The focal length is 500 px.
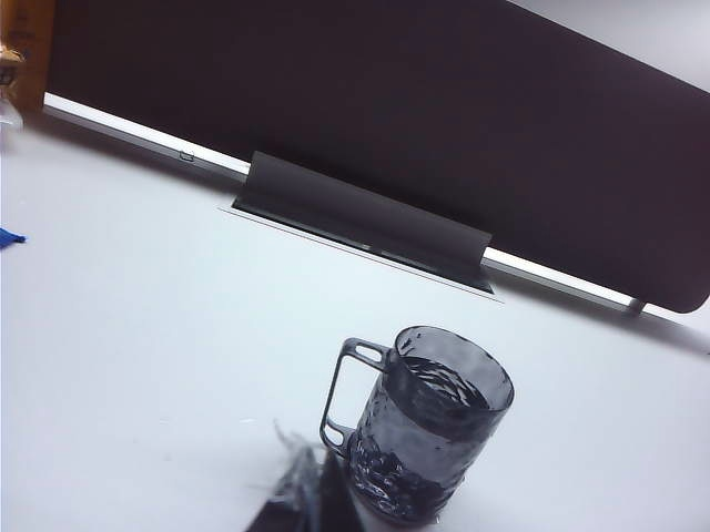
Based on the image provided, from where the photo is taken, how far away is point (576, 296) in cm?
81.8

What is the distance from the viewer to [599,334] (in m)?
0.708

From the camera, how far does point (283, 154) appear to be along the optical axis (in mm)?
723

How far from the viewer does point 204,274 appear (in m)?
0.471

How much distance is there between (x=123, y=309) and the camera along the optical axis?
0.387 m

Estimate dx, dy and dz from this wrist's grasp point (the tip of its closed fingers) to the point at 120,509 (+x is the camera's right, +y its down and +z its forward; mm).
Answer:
(-112, 83, 157)

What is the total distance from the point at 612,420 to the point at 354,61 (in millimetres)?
527

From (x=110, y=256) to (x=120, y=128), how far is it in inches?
13.38

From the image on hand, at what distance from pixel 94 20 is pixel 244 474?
24.31 inches

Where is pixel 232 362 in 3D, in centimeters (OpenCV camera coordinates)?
(-9.9, 7.2, 37.8)

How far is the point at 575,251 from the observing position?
31.61 inches

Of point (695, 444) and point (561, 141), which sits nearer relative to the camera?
point (695, 444)

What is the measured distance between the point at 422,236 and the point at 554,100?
0.260m

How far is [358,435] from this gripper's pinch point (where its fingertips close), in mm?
230

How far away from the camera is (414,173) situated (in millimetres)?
741

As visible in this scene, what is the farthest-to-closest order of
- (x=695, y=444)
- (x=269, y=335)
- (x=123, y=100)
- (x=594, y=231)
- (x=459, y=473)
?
(x=594, y=231), (x=123, y=100), (x=695, y=444), (x=269, y=335), (x=459, y=473)

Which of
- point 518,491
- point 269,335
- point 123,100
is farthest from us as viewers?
point 123,100

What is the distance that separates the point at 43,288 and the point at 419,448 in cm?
29.6

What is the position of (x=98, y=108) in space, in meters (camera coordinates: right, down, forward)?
(-0.362, -0.217, 0.690)

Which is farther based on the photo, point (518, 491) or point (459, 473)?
point (518, 491)

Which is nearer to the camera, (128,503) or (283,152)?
(128,503)

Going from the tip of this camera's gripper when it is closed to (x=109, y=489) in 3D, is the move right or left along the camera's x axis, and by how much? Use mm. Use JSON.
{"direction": "left", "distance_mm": 122}

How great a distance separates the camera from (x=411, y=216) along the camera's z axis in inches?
28.88

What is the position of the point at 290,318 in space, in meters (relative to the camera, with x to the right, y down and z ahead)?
(-0.068, 0.047, 0.459)

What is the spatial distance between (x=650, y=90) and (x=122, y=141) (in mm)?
726

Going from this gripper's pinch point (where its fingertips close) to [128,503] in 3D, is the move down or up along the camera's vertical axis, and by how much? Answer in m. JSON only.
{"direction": "down", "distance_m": 0.082}

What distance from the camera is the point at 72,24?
641mm
